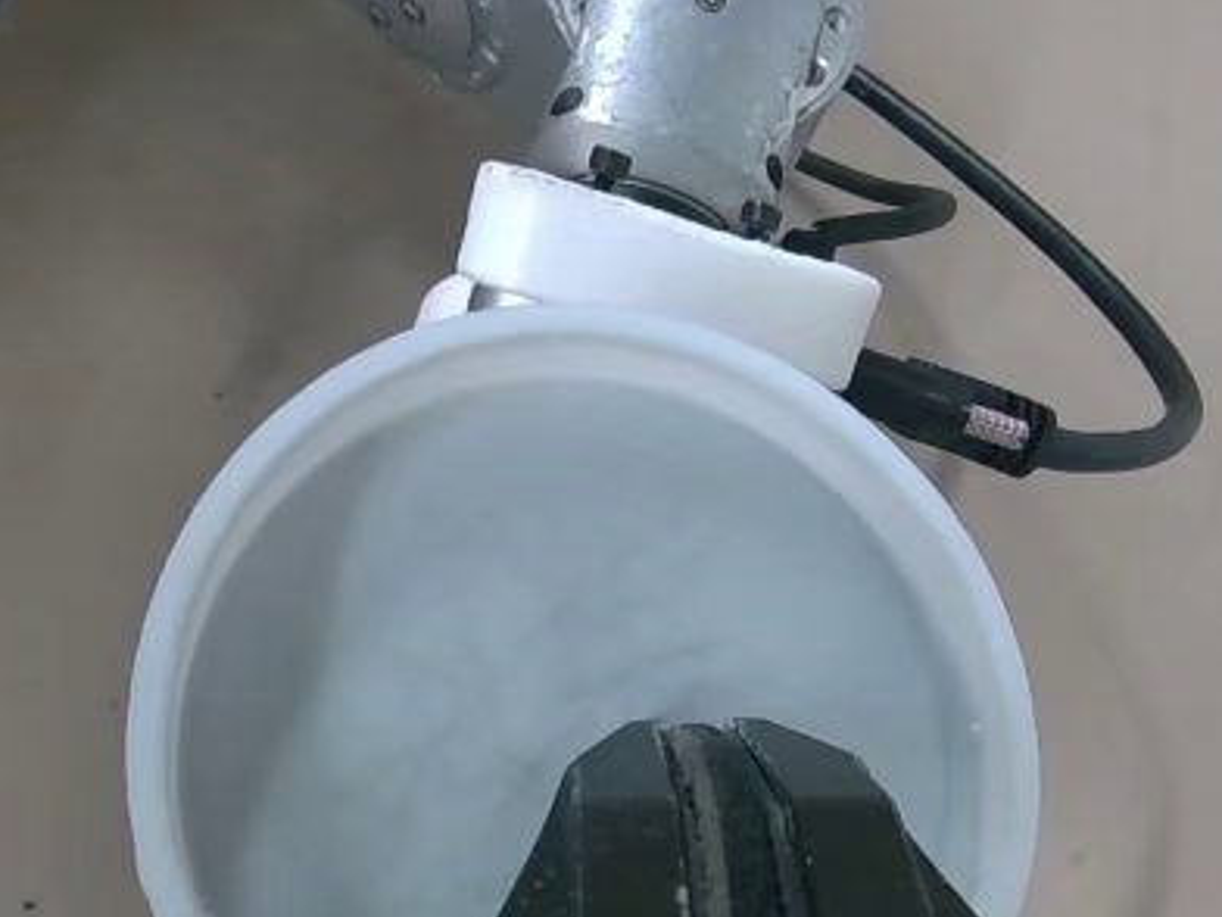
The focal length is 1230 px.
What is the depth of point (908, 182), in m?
0.295
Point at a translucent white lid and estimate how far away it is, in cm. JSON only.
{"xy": [409, 612], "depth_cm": 10.3}
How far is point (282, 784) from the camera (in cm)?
9.7
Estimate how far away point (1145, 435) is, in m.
0.197
